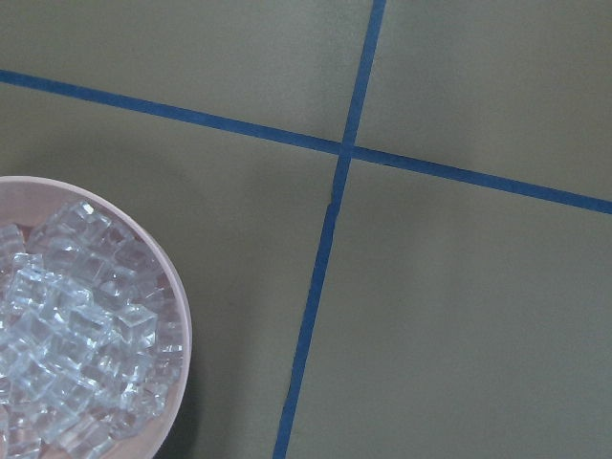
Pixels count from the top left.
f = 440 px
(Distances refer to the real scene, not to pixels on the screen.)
How far do you reckon pixel (x=241, y=236) is from pixel (x=486, y=117)? Reply in plain English.
About 21.9 centimeters, straight-line.
How far do you reckon pixel (x=382, y=431) is from pixel (x=73, y=411)? Reply in plain English.
About 22.6 centimeters, straight-line.
How far do you reckon pixel (x=487, y=389) is from pixel (x=505, y=266)? Reply in plain English.
About 9.9 centimeters, straight-line.
Depth order question: does pixel (x=73, y=411) come after pixel (x=486, y=117) going away from the camera?
No
